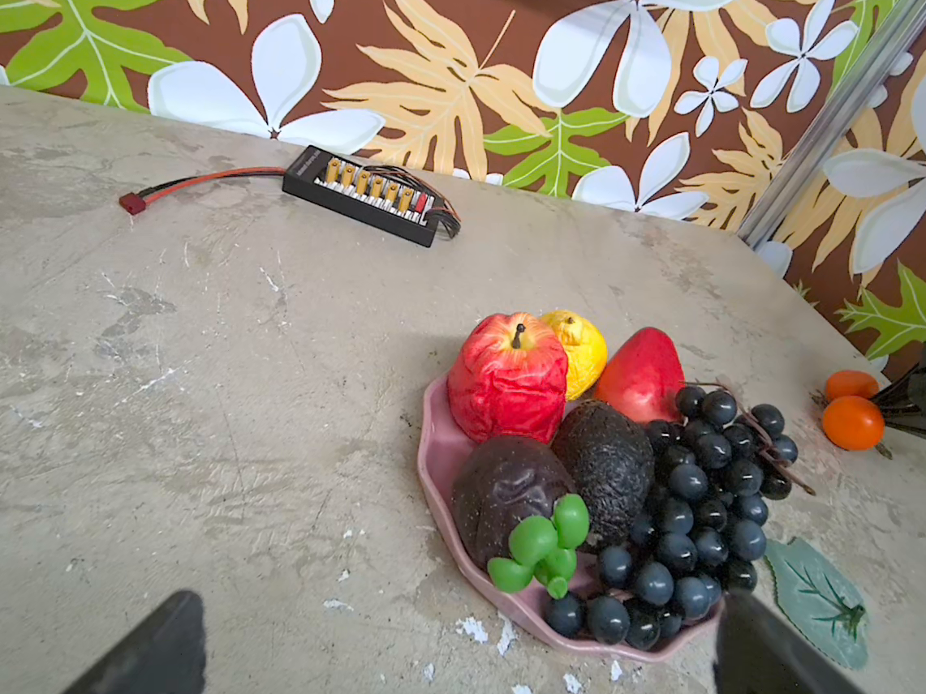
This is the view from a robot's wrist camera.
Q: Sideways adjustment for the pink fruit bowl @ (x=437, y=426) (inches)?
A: Measured sideways from the fingers, the position of the pink fruit bowl @ (x=437, y=426) is 0.5 inches left.
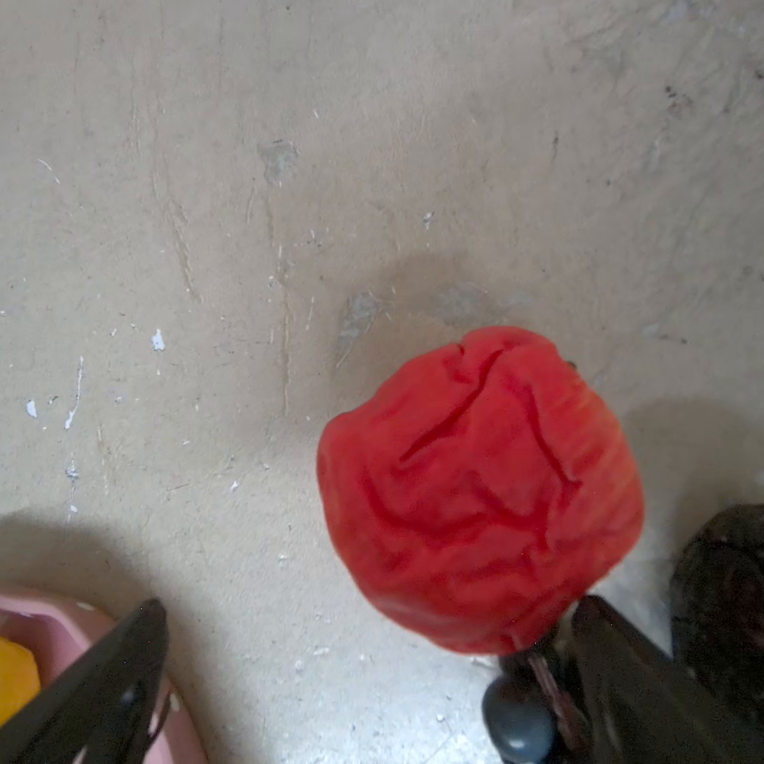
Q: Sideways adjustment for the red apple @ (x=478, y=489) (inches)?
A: Measured sideways from the fingers, the position of the red apple @ (x=478, y=489) is 0.9 inches right.
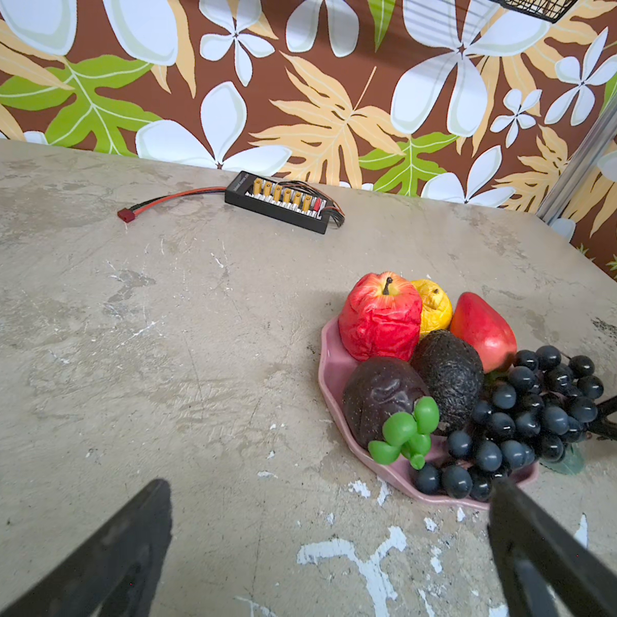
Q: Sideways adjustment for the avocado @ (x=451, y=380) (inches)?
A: Measured sideways from the fingers, the position of the avocado @ (x=451, y=380) is 3.5 inches right.
